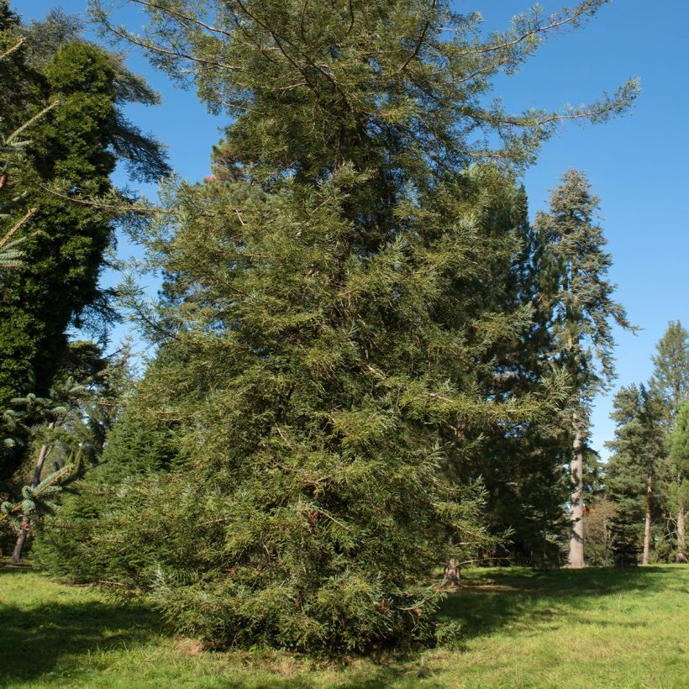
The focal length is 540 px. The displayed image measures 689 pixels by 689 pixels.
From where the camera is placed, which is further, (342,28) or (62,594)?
(62,594)

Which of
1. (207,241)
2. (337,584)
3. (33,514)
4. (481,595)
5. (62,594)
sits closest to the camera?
(33,514)

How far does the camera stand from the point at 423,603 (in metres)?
6.47

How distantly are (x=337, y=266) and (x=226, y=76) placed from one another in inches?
145

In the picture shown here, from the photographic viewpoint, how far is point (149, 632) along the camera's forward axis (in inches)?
291

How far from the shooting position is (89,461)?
1561cm

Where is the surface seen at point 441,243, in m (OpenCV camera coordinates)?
(1.32, -1.38, 7.39)

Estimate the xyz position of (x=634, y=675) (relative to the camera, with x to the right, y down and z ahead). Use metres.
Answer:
(2.98, 3.40, 5.59)

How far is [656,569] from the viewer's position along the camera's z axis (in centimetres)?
1864

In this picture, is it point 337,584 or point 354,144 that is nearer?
point 337,584

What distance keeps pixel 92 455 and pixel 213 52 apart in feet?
40.6

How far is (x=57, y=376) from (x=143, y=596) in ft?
28.3

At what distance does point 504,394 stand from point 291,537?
34.4 feet

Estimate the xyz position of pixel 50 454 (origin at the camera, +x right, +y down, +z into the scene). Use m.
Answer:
(-11.99, 4.51, 22.19)

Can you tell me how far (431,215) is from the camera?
304 inches

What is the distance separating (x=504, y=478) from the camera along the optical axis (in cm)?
1371

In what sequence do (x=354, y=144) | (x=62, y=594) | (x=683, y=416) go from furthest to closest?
(x=683, y=416) → (x=62, y=594) → (x=354, y=144)

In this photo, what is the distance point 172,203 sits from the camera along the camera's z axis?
7.53 meters

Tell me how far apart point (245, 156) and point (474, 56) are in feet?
13.2

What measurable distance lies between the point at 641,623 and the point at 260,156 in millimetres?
9684

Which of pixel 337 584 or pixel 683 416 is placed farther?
pixel 683 416

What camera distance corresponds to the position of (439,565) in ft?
25.3

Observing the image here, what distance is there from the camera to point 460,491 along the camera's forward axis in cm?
695
